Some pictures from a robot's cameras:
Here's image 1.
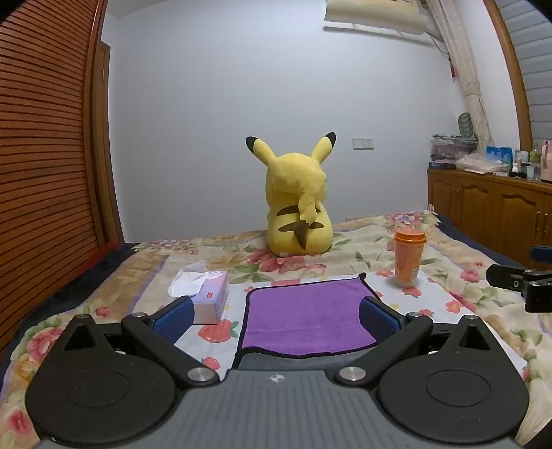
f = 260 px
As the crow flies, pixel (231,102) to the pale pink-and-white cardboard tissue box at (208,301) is 1658 mm.
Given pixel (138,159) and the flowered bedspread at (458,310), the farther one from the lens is pixel (138,159).
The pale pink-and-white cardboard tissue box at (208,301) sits 493 mm from the camera.
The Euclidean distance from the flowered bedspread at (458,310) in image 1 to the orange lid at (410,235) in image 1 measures 214 mm.
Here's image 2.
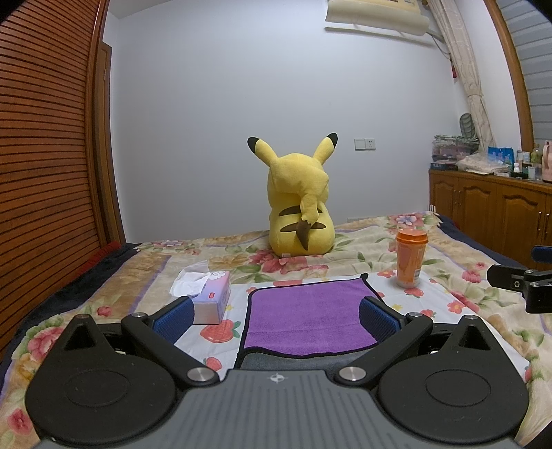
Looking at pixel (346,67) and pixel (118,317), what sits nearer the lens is pixel (118,317).
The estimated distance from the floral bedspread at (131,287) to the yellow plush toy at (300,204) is 618 mm.
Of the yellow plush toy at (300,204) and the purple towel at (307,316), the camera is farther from the yellow plush toy.
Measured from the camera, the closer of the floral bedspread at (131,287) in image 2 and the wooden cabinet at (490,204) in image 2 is the floral bedspread.
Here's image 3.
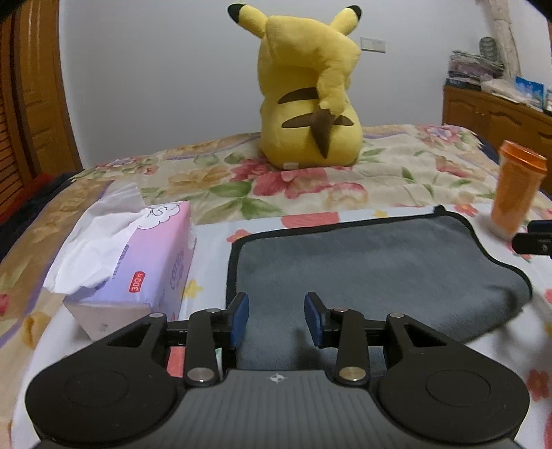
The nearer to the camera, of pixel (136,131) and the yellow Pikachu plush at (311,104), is the yellow Pikachu plush at (311,104).
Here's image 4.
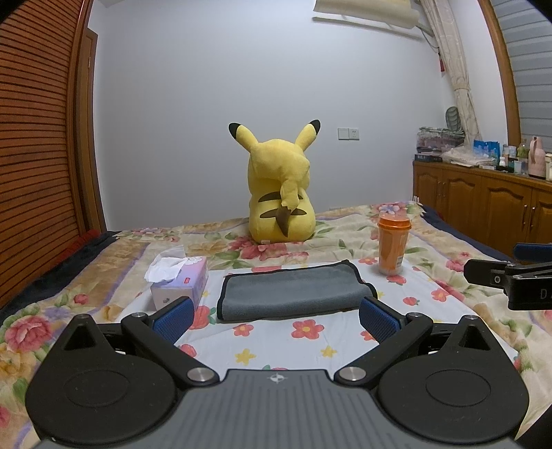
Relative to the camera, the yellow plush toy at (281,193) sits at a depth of 834 mm.
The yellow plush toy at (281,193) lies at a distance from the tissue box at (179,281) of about 472 mm.
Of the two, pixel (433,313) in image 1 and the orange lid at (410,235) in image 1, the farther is the orange lid at (410,235) in image 1.
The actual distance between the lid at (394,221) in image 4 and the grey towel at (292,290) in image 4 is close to 278 mm.
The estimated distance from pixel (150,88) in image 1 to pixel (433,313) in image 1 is 2209 mm.
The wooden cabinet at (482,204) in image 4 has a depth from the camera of 1193 mm.
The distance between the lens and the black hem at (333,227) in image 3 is 308 mm.
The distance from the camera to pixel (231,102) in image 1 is 1687 mm.
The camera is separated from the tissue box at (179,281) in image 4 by 479 mm.
